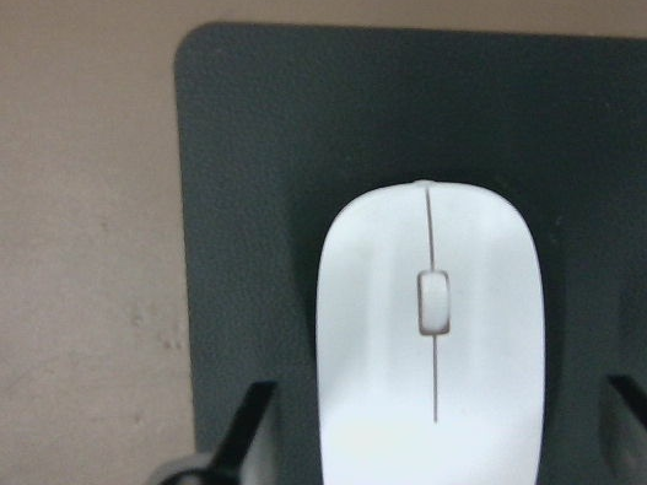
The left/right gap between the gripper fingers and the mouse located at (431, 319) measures 0.1 inches to the left.
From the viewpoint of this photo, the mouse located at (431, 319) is 5.5 inches away.
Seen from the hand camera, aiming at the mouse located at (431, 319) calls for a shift up.
